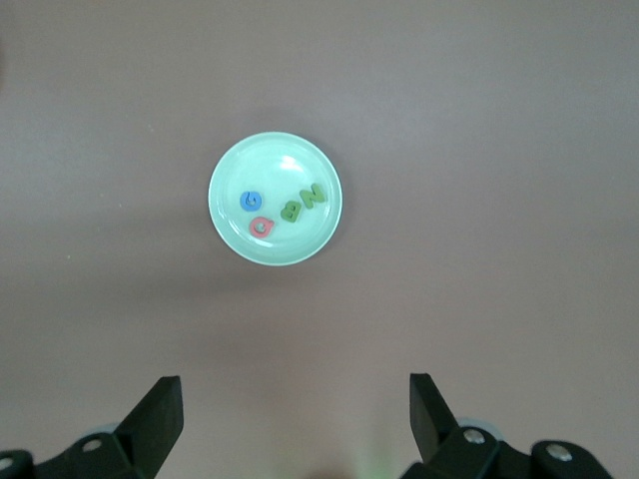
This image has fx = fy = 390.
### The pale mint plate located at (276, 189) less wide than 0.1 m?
No

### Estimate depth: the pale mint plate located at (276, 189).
About 59.4 cm

